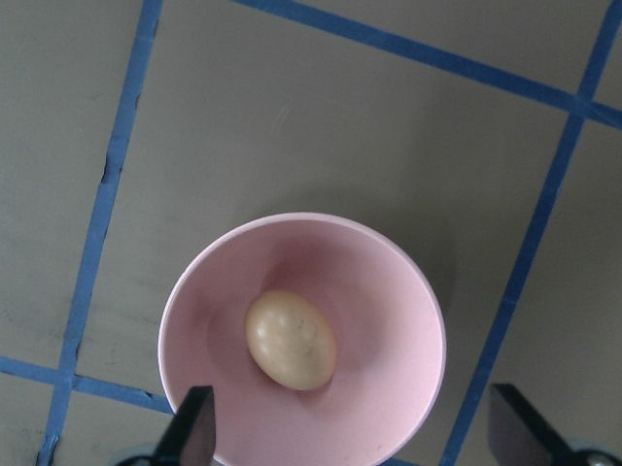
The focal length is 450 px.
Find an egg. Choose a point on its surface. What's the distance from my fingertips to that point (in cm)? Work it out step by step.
Where the fingertips would meet: pixel (348, 395), depth ~ 16.0 cm
Egg: pixel (290, 337), depth ~ 23.9 cm
Forward = object depth - fingertip depth = 23.9 - 16.0 = 7.9 cm
Right of the fingertips ~ -2.5 cm
Down from the fingertips ~ -0.3 cm
Straight-line distance = sqrt(forward**2 + right**2 + down**2) = sqrt(7.9**2 + (-2.5)**2 + (-0.3)**2) = 8.3 cm
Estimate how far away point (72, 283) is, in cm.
25.9
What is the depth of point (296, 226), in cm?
20.8
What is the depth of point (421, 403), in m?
0.221
